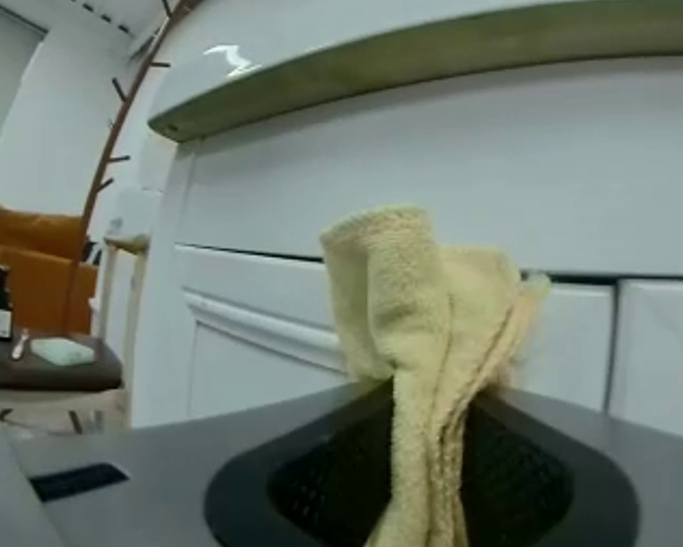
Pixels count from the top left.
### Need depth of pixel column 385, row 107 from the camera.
15.2 cm

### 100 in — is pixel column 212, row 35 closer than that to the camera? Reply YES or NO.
YES

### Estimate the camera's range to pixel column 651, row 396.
7.5 cm

